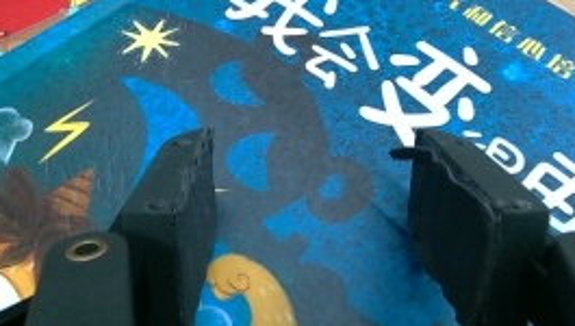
The spot at x=228, y=257 sits 11 centimetres from the camera.
The blue book at x=467, y=42 is at a depth of 14 centimetres.
Looking at the spot at x=437, y=111 and the spot at x=72, y=5, the one further back is the spot at x=72, y=5.
The camera sees the spot at x=267, y=53 at a depth of 13 centimetres.
In camera coordinates, the spot at x=556, y=142 has a depth of 12 centimetres.
